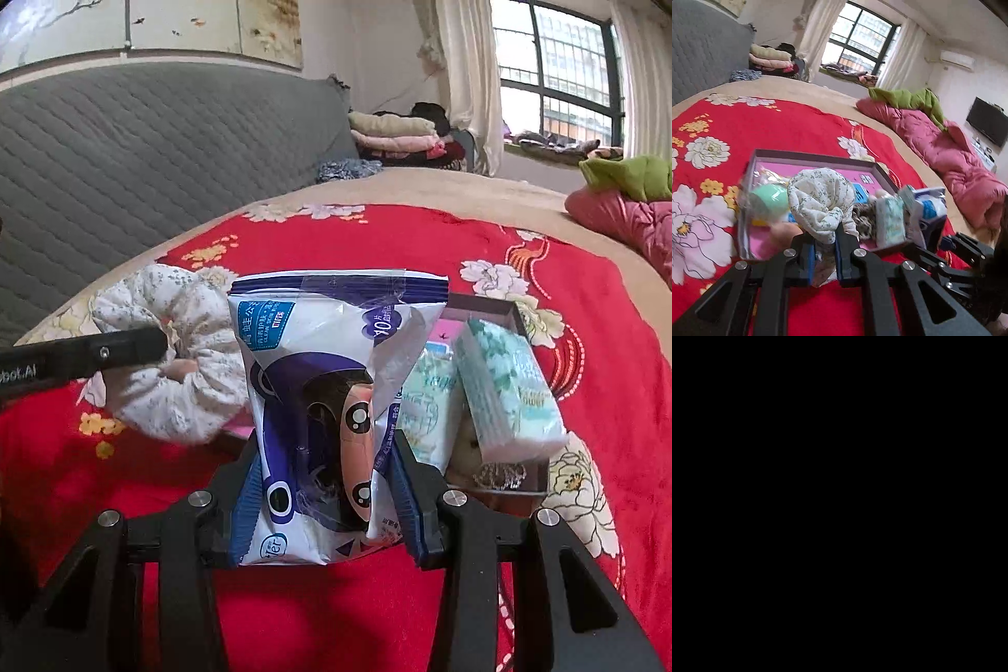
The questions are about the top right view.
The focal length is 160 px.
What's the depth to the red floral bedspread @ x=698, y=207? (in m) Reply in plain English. It's roughly 0.156 metres from the lens.
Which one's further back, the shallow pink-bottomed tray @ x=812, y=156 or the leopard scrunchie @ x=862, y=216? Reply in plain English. The farther one is the shallow pink-bottomed tray.
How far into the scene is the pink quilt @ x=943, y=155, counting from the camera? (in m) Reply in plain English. About 0.749 metres.
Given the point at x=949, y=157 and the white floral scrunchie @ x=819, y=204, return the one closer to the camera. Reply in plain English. I'd say the white floral scrunchie @ x=819, y=204.
